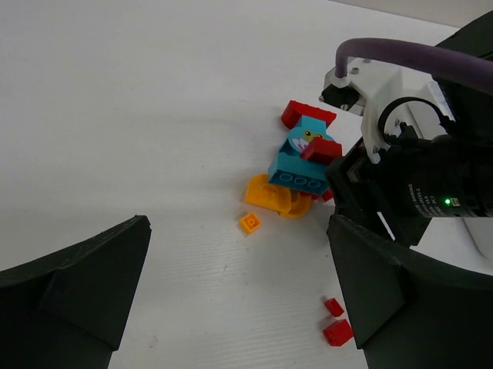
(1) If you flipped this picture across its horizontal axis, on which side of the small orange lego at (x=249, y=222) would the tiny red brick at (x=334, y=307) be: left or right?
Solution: Right
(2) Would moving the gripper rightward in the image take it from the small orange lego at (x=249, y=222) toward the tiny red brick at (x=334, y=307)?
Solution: Yes
